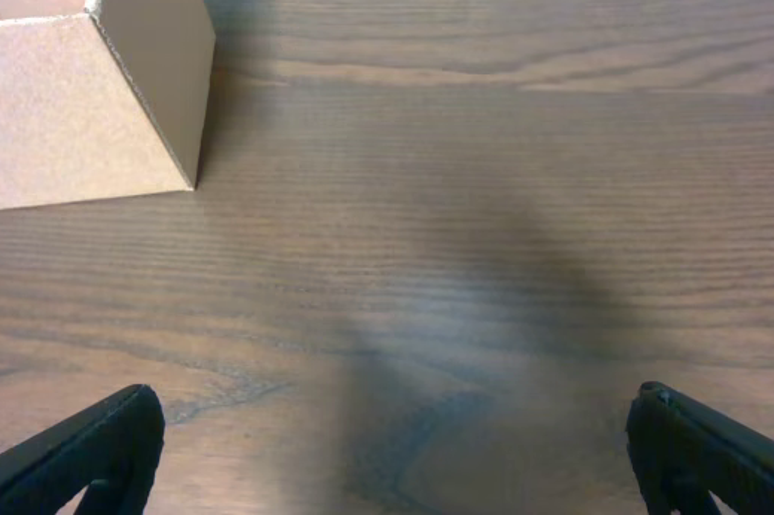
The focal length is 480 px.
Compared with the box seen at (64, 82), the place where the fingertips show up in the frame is lower.
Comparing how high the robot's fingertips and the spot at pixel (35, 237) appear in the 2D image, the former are lower.
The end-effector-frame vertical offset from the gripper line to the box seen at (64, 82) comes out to 51 millimetres up.
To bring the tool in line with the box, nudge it left.
